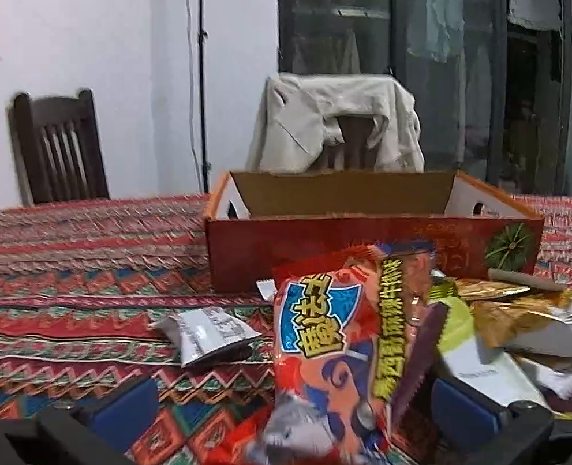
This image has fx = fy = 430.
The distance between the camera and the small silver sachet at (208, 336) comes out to 0.28 metres.
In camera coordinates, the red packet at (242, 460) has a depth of 0.18 metres.
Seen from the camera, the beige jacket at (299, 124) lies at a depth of 1.32 metres.
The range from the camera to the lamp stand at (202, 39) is 1.62 metres.
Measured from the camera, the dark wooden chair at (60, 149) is 0.95 metres away.
